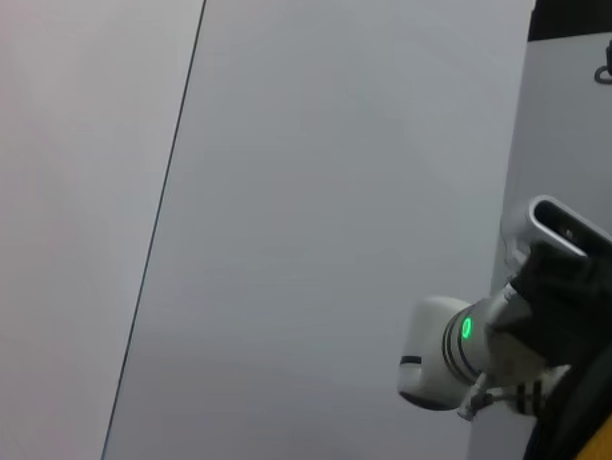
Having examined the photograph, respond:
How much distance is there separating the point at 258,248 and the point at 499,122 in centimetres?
30.6

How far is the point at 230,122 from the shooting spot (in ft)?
3.03

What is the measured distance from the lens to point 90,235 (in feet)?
2.57

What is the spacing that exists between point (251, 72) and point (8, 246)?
14.79 inches

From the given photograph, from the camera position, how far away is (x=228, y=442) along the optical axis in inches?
34.10

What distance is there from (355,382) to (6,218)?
0.40 m

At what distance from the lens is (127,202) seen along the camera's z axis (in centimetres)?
84.9

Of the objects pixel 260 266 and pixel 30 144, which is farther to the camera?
pixel 260 266

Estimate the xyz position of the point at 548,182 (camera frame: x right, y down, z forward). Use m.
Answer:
(0.413, -0.082, 1.380)

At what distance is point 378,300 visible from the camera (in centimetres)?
88.4

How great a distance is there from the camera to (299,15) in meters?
0.94

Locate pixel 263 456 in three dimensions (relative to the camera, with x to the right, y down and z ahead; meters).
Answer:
(-0.045, 0.241, 0.861)

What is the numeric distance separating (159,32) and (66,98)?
19.0cm

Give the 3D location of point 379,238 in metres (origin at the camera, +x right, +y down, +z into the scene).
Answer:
(0.081, 0.009, 0.895)

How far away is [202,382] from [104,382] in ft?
0.33

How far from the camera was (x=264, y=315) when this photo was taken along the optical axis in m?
0.89

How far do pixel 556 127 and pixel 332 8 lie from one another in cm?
63.2

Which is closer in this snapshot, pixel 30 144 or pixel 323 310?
pixel 30 144

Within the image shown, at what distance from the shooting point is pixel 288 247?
0.90m

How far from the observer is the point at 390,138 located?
2.995ft

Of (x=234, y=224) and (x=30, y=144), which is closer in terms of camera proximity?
(x=30, y=144)
